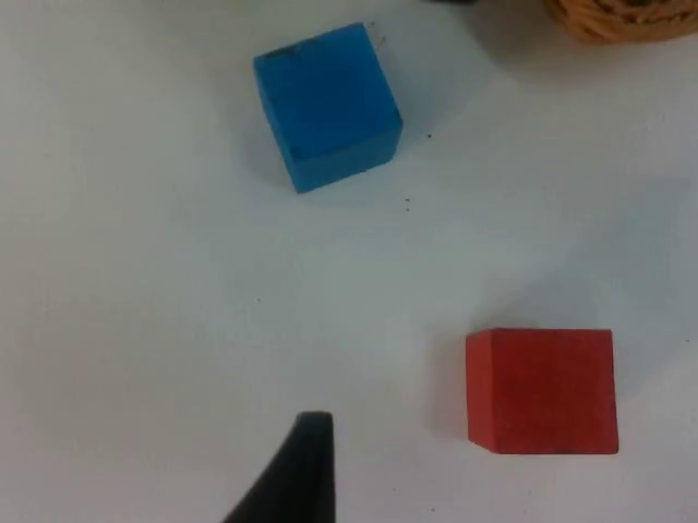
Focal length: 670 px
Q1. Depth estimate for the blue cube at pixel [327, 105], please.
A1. Along the camera's viewing axis, the blue cube at pixel [327, 105] is 279 millimeters out.

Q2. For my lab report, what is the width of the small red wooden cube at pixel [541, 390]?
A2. For the small red wooden cube at pixel [541, 390], the width is 65 millimeters.

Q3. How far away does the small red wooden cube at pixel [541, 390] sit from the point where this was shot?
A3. The estimated depth of the small red wooden cube at pixel [541, 390] from the camera is 262 millimeters.

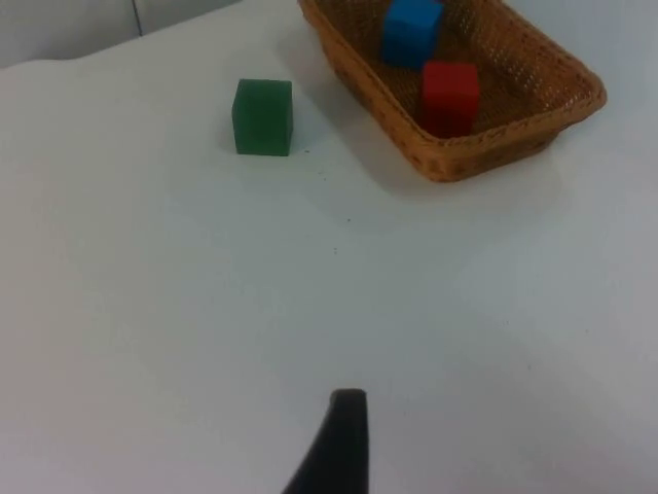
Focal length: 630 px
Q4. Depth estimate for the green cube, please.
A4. Along the camera's viewing axis, the green cube is 558 millimeters out.

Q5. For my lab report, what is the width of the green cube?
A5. For the green cube, the width is 54 millimeters.

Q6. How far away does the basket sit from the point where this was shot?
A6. The estimated depth of the basket from the camera is 556 millimeters.

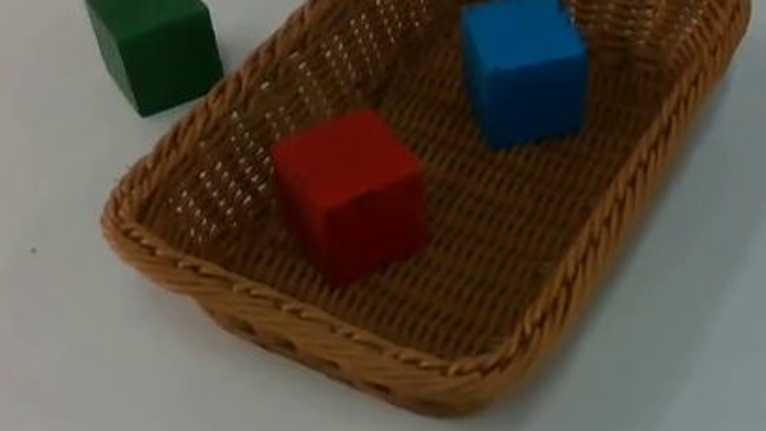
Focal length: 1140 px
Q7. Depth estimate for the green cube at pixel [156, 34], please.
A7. Along the camera's viewing axis, the green cube at pixel [156, 34] is 567 millimeters out.

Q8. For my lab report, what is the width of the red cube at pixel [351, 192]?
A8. For the red cube at pixel [351, 192], the width is 64 millimeters.

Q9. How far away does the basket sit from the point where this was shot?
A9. The estimated depth of the basket from the camera is 422 millimeters.

